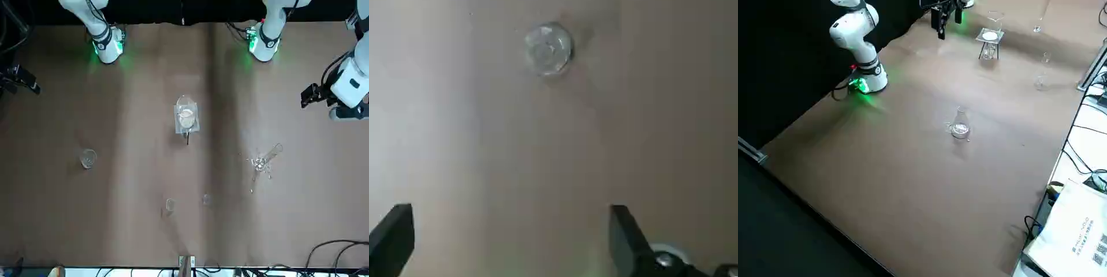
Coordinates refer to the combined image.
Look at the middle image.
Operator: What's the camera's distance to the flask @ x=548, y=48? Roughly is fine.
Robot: 60 centimetres
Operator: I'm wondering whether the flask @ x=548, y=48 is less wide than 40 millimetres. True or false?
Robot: false
